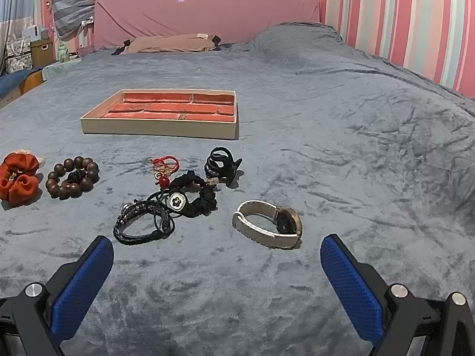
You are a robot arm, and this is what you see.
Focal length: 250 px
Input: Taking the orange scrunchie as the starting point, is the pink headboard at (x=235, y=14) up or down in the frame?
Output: Up.
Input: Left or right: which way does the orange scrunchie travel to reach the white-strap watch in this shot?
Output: Right.
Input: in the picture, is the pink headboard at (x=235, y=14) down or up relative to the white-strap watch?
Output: Up.
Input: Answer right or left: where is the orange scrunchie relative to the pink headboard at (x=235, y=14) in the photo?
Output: Left.
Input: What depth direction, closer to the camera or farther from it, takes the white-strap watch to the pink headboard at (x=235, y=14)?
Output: Farther.
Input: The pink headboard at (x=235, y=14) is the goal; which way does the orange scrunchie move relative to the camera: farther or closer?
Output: Farther.
